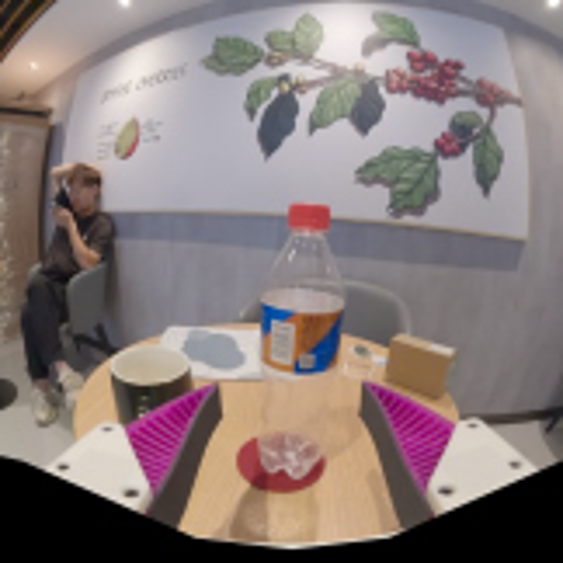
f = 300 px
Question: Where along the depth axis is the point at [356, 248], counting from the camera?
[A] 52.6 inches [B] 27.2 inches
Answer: [A]

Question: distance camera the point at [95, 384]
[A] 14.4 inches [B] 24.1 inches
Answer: [A]

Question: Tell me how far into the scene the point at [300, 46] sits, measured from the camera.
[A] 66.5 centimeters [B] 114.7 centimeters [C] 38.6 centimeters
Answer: [B]

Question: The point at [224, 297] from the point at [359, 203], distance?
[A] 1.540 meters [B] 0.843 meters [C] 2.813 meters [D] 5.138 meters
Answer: [B]

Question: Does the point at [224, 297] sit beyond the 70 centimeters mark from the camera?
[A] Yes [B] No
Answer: [A]

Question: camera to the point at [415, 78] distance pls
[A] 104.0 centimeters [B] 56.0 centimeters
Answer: [A]

